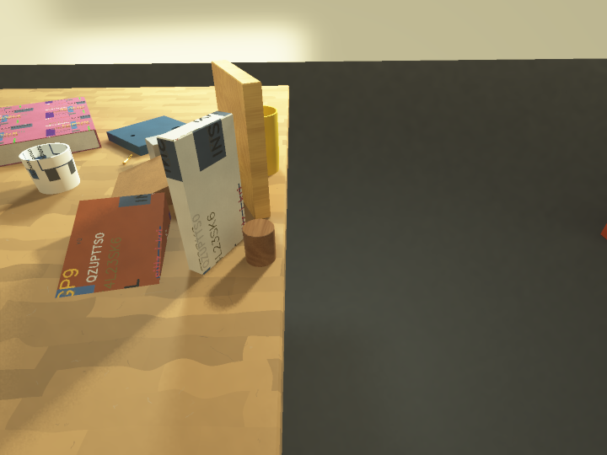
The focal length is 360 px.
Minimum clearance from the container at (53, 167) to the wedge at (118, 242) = 99 mm
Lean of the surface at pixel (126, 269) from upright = 73°
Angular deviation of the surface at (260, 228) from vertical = 90°
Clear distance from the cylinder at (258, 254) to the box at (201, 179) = 17 mm
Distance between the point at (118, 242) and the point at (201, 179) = 117 mm
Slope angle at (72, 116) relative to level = 0°
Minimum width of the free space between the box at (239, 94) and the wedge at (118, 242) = 81 mm
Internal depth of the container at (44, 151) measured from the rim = 41 mm
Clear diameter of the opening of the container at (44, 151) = 47 mm
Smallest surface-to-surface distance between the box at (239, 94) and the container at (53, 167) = 184 mm
